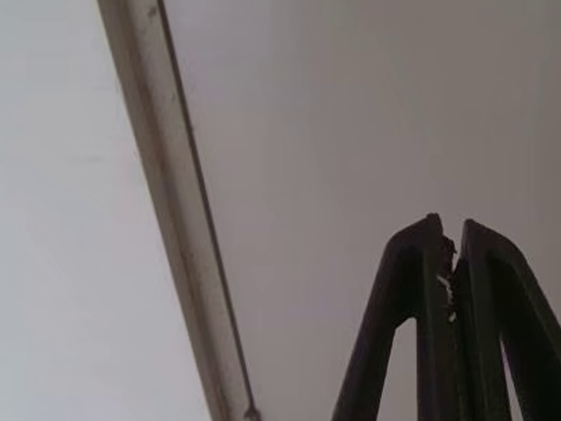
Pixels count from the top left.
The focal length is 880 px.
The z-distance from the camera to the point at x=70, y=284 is 77.4 cm.
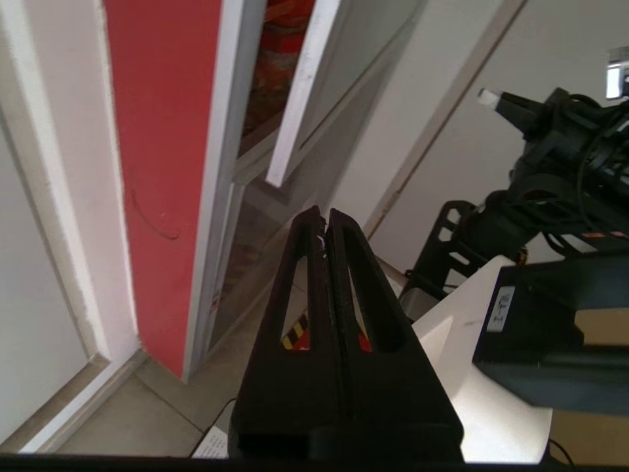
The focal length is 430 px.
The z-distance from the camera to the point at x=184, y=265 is 70.3 cm.
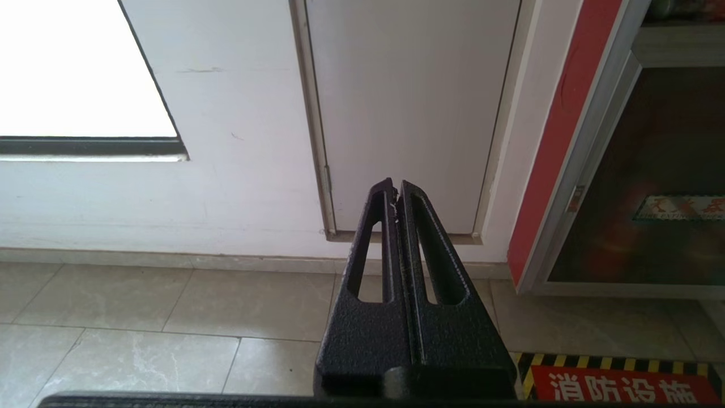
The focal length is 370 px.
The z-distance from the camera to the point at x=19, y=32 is 102.9 cm.
